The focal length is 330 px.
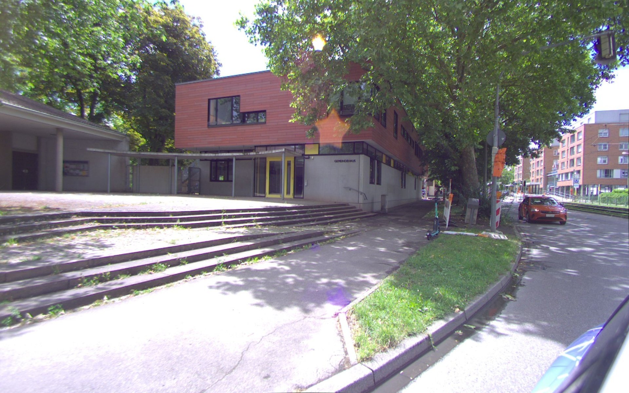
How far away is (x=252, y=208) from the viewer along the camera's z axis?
11.2 meters

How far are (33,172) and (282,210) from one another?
20178 mm

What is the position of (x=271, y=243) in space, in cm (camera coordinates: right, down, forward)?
(-87, 109, 729)

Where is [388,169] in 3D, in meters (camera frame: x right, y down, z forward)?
(6.01, -1.71, 24.91)

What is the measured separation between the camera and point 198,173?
24.7 metres

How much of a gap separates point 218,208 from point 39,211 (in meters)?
4.20

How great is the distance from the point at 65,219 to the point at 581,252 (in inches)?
497

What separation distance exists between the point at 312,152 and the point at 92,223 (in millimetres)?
13568

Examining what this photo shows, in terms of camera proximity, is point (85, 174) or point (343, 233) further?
point (85, 174)

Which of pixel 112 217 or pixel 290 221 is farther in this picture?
pixel 290 221

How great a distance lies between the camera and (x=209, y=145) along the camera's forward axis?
21840 millimetres

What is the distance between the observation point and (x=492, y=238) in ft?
30.4

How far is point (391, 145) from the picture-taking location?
2276 centimetres

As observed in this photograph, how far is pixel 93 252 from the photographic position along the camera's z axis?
15.8 feet

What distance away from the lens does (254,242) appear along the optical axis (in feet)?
22.4

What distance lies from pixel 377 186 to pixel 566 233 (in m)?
10.6

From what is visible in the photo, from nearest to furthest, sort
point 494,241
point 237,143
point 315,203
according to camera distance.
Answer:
1. point 494,241
2. point 315,203
3. point 237,143

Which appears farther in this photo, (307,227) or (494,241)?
(307,227)

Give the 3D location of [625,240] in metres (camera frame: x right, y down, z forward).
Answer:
(10.36, 1.52, 10.68)

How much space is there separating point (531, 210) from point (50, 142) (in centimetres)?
3112

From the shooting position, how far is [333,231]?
9.95 meters

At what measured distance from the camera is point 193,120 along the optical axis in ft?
73.6

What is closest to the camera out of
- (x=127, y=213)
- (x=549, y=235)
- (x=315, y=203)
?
(x=127, y=213)
